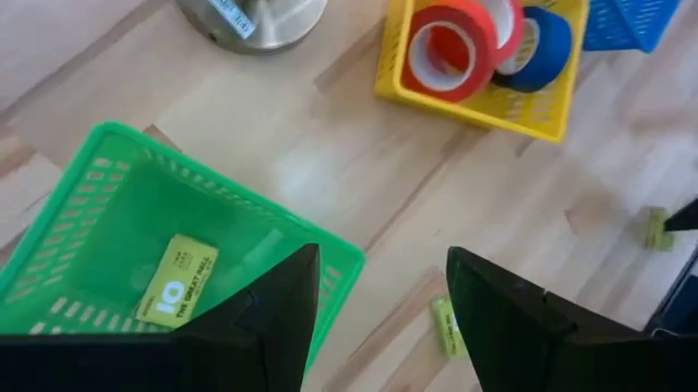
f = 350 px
Input: If I want the fingers aimed exactly at the red roll @ x=449, y=49, how do I shift them without going forward (cm)? No need to be exact. Just the number. Positive means right and down.
Output: [5, -7]
Input: Move the end effector until it points at the blue roll @ x=541, y=48 — how far in each direction, sideways and vertical (cm)? No need to be exact. Just the number. Positive means right and down.
Output: [13, -7]
Input: How much distance separates the camera from the blue roll @ x=541, y=48 (cm)? No need to be exact. Just the number.
Output: 25
